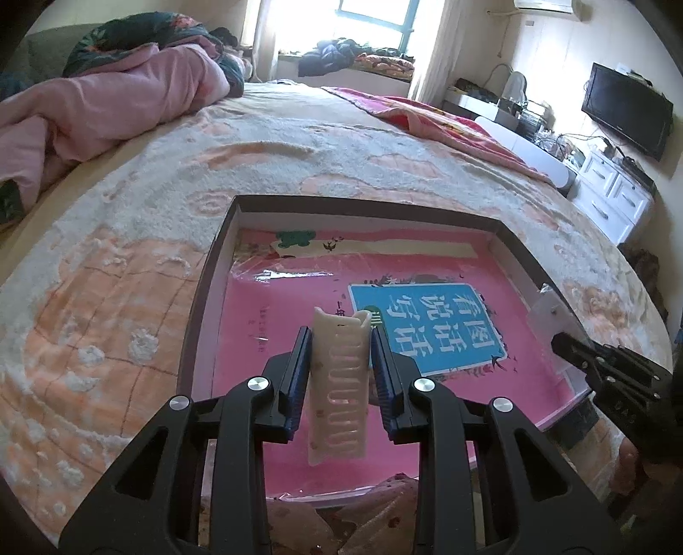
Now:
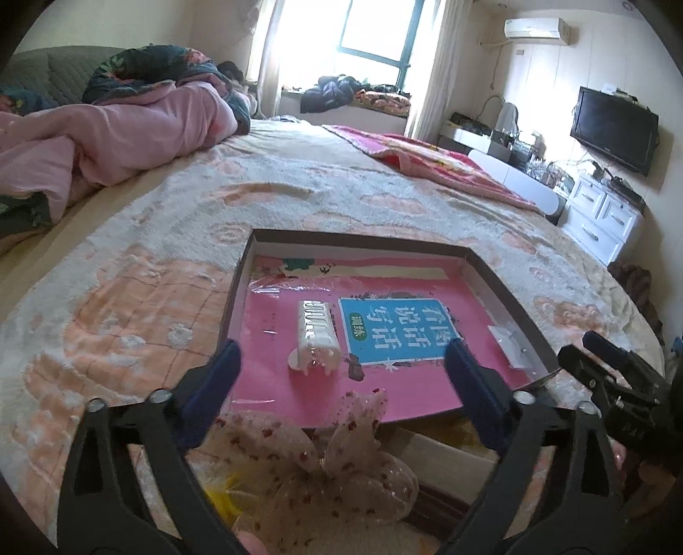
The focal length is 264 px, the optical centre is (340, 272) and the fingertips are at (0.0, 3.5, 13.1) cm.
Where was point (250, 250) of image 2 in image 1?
[232, 223]
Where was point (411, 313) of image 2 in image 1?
[441, 304]
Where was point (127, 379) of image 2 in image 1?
[85, 408]
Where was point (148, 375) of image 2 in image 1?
[107, 403]
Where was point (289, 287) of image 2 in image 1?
[283, 272]
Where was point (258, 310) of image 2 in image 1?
[242, 306]
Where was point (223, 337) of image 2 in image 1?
[189, 347]
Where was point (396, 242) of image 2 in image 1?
[415, 210]
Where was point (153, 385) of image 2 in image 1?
[115, 417]
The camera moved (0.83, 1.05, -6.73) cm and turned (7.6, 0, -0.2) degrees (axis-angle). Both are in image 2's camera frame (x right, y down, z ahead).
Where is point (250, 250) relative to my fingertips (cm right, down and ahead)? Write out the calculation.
Same point in image 1: (232, 223)
Lens distortion: too large to triangulate
Depth ≈ 27.3 cm
Right of the camera ≈ -9.8 cm
Down from the camera ≈ -2.3 cm
Offset = (right, down, depth) − fingertips = (-9.8, -2.3, 27.3) − (0.0, 3.5, 13.1) = (-9.8, -5.8, 14.2) cm
If I closed now, would that point be between the fingertips? no
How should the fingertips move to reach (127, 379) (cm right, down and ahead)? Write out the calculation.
Same point in image 1: (85, 408)
Lens distortion: too large to triangulate
Depth ≈ 14.1 cm
Right of the camera ≈ -16.5 cm
Down from the camera ≈ 8.3 cm
Offset = (right, down, depth) − fingertips = (-16.5, 8.3, 14.1) − (0.0, 3.5, 13.1) = (-16.5, 4.8, 1.0) cm
If I closed now, would that point be between the fingertips? no
